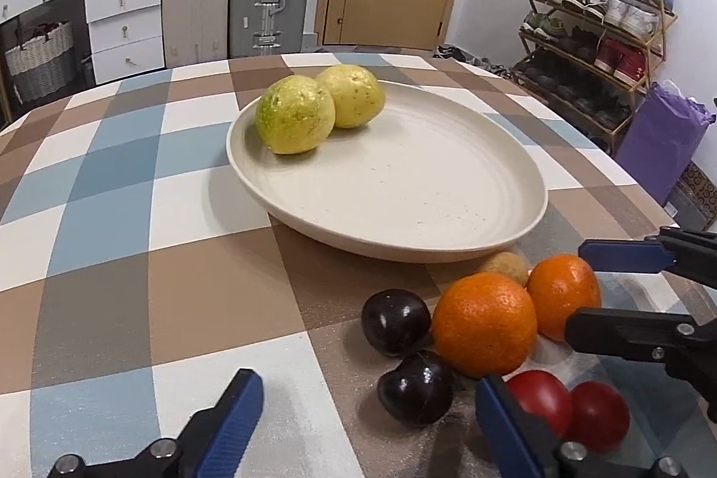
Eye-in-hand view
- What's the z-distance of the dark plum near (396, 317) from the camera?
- 13.0 centimeters.
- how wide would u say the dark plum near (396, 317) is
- 2.5 centimeters.
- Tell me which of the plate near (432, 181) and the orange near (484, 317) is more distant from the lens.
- The plate.
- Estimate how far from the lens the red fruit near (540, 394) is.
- 10.9 centimeters.
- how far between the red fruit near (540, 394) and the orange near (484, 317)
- 3.4 centimeters.
